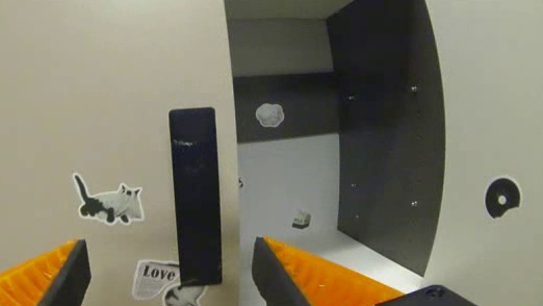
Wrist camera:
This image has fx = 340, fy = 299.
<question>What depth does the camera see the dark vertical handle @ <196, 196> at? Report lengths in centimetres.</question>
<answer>21.8 cm.</answer>
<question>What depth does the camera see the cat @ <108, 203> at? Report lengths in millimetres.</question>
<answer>226 mm.</answer>
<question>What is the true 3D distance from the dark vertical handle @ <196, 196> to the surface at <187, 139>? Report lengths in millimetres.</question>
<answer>44 mm.</answer>
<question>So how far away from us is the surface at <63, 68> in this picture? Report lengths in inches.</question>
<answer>7.9 in.</answer>
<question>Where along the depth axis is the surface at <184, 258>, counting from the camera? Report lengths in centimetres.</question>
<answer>22.3 cm.</answer>
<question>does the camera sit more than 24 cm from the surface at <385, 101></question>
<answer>Yes.</answer>
